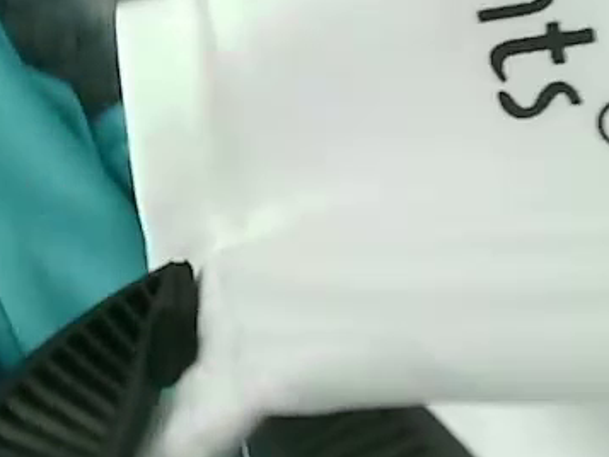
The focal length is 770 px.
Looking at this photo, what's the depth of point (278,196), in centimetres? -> 13.0 cm
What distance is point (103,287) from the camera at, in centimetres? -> 12.9 cm
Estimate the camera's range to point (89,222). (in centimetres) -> 13.1 cm
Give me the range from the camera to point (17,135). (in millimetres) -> 133 mm
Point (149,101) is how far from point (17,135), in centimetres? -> 2.4 cm
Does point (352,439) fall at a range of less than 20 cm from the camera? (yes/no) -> Yes
